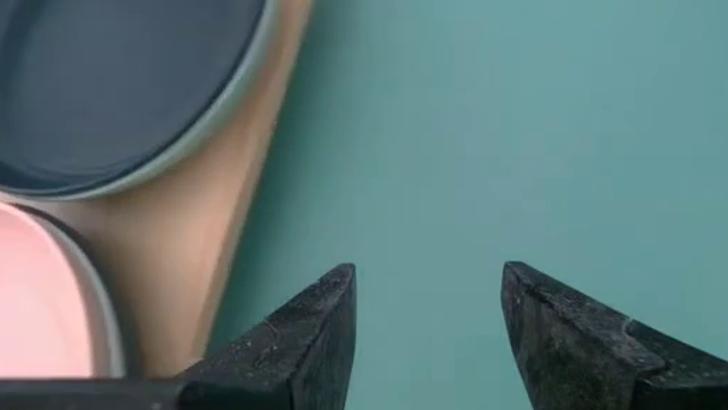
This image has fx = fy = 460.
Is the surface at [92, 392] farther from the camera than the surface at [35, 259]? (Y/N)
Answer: N
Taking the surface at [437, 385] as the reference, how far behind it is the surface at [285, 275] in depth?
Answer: 0.037 meters
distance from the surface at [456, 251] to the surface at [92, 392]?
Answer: 0.211 meters
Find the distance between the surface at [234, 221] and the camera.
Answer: 0.228 meters
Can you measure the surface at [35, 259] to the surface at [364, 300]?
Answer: 0.167 meters
